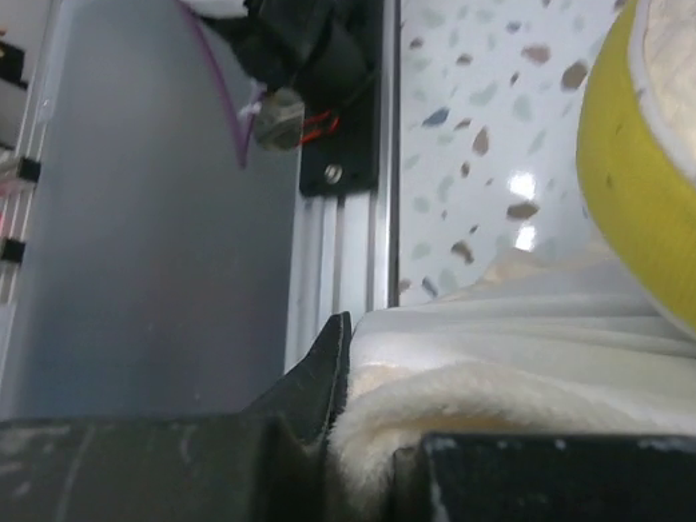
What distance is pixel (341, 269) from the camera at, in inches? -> Pixel (341, 269) has a depth from the camera of 16.0 in.
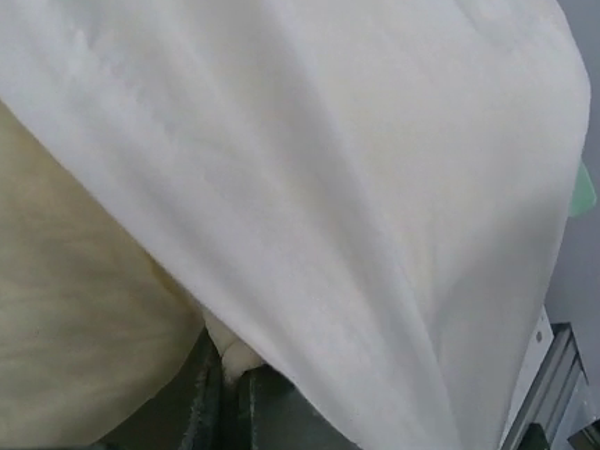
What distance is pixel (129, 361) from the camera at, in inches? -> Pixel (129, 361) has a depth from the camera of 5.1 in.
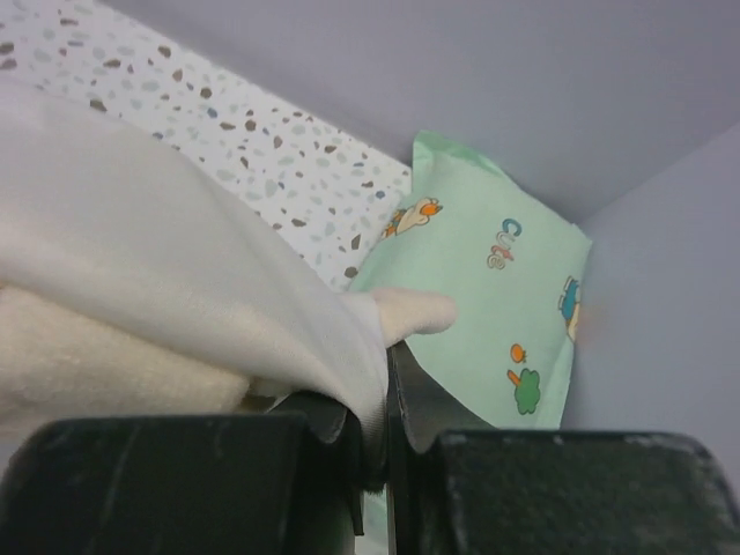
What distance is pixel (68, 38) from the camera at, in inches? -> Pixel (68, 38) has a depth from the camera of 21.7 in.
